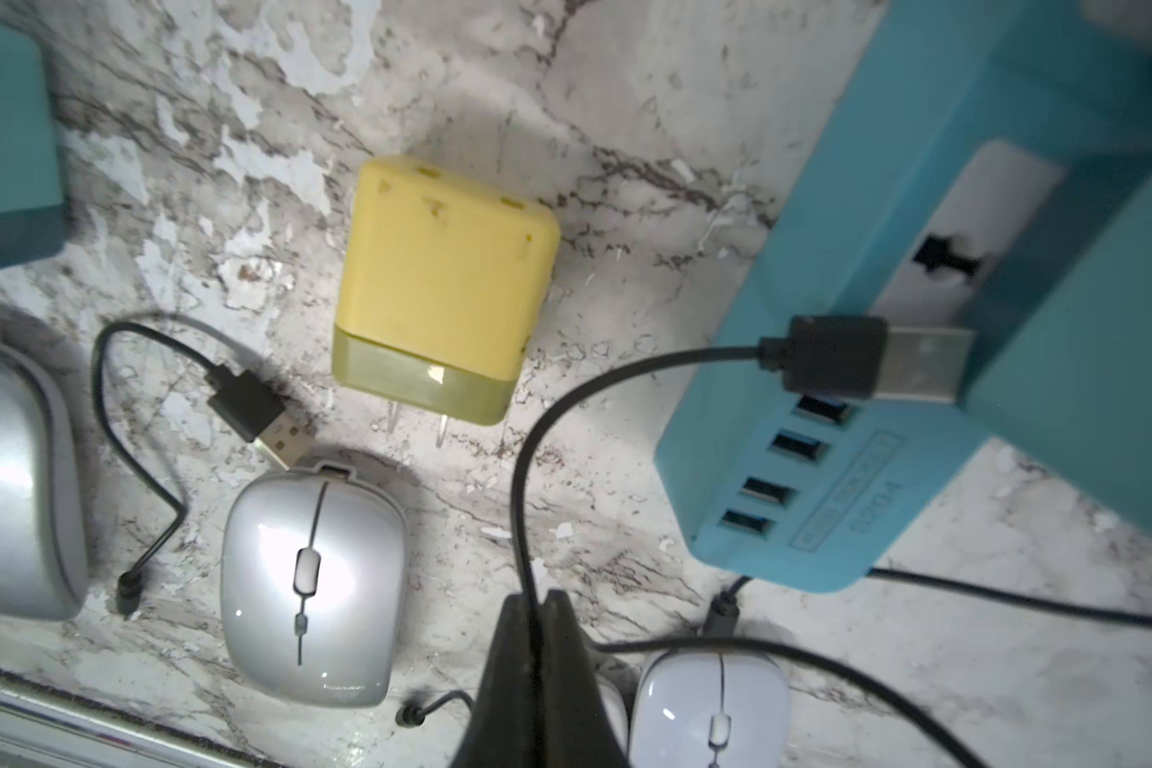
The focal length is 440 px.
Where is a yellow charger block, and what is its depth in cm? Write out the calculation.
Position in the image: (452, 246)
Edge pixels: (345, 262), (536, 318)
Apparent size = √((536 - 345)² + (318 - 262)²) = 199 px
Actual size ≈ 3.9 cm
Depth = focal length × actual size / apparent size = 440 × 3.9 / 199 = 8.6 cm
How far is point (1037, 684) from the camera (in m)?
0.179
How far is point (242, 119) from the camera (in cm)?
10.0
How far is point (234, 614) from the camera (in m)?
0.140
